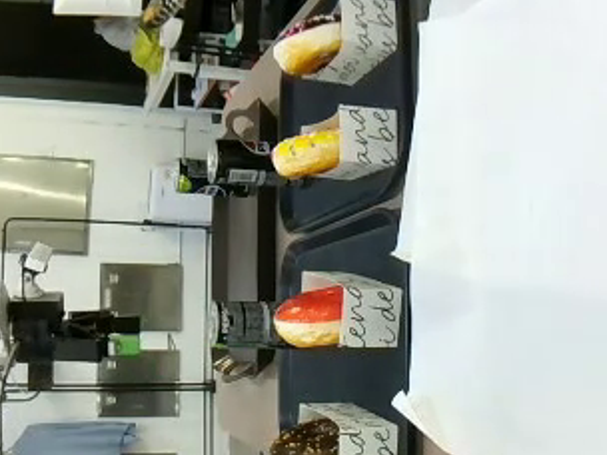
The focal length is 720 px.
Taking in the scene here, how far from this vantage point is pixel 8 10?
3.41 meters

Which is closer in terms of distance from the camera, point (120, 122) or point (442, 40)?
point (442, 40)

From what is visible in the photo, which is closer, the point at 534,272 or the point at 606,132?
the point at 606,132

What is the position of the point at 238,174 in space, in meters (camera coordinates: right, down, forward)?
(-0.093, -0.076, 1.033)

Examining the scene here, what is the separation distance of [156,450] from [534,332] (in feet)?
10.03

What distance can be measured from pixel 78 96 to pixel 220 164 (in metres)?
2.62

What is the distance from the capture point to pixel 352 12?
0.64m

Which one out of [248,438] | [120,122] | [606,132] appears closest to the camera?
[606,132]

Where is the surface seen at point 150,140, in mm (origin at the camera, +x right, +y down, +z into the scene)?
(-744, -429, 3466)

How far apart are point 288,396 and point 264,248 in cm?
21.5

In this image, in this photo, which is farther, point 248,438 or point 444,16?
point 248,438

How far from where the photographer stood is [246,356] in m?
1.06

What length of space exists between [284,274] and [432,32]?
444mm

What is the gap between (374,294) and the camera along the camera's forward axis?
61.6 centimetres

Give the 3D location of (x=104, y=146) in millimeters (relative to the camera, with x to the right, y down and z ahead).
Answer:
(-957, -399, 3397)

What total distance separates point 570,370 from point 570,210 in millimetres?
93

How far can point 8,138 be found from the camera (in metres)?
3.27

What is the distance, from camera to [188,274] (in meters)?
3.43

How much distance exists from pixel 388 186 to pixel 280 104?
1.235 feet

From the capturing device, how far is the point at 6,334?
0.83 m

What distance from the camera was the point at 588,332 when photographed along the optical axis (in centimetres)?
37.9

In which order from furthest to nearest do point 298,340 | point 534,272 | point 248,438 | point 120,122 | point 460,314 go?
point 120,122
point 248,438
point 298,340
point 460,314
point 534,272

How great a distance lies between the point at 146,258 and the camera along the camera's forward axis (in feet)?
11.12
